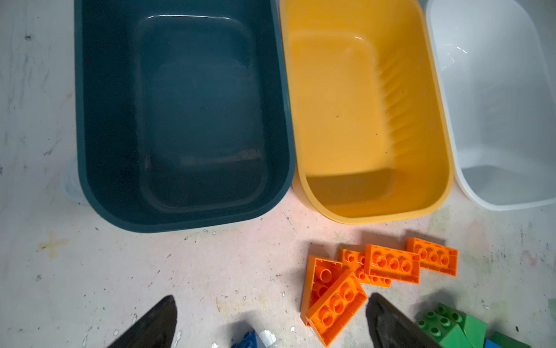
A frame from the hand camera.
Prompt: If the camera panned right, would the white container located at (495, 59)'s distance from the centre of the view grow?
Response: no

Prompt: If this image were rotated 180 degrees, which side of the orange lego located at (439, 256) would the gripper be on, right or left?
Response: right

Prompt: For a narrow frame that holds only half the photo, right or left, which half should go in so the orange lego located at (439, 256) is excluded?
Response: left

